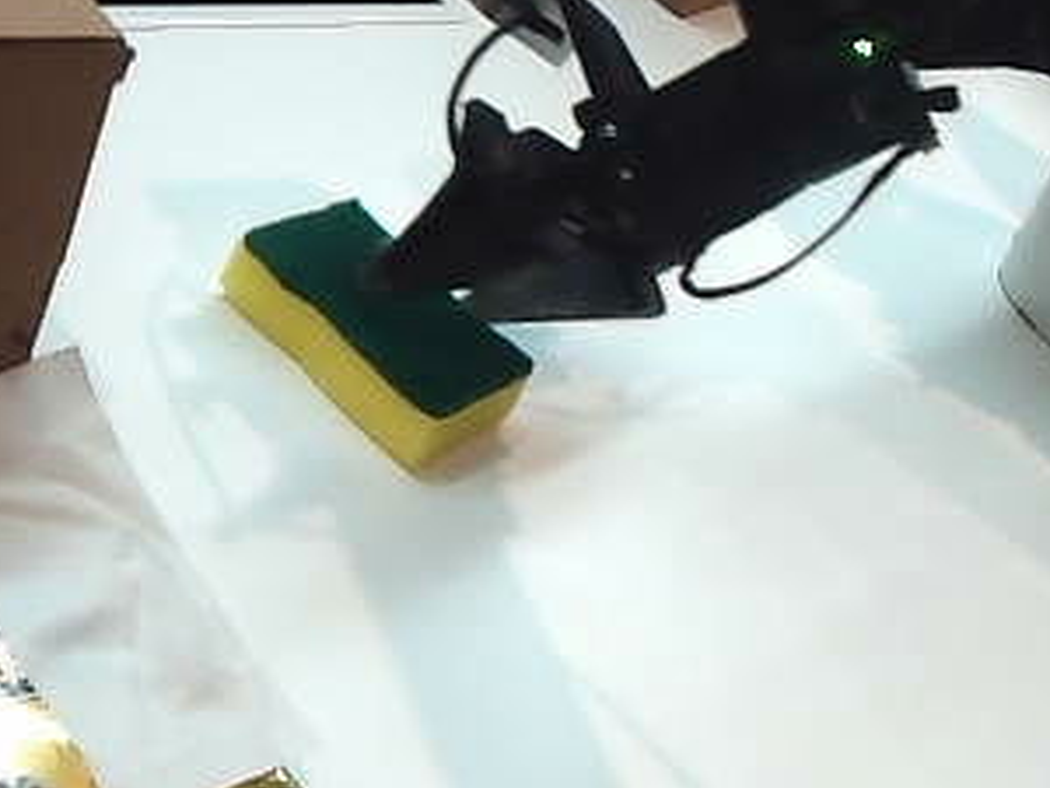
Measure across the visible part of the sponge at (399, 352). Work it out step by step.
Real size ~ 11.1 cm
Edges: (262, 228), (483, 428)
Size in pixels = sqrt((483 - 262)**2 + (428 - 228)**2) = 298 px
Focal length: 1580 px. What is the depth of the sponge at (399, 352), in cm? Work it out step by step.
Depth = focal length * real size / size in pixels = 1580 * 11.1 / 298 = 58.9 cm
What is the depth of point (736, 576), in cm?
64.5
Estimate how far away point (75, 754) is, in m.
0.364
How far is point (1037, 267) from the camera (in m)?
0.943
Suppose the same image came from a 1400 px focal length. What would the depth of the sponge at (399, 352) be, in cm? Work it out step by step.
Depth = focal length * real size / size in pixels = 1400 * 11.1 / 298 = 52.1 cm
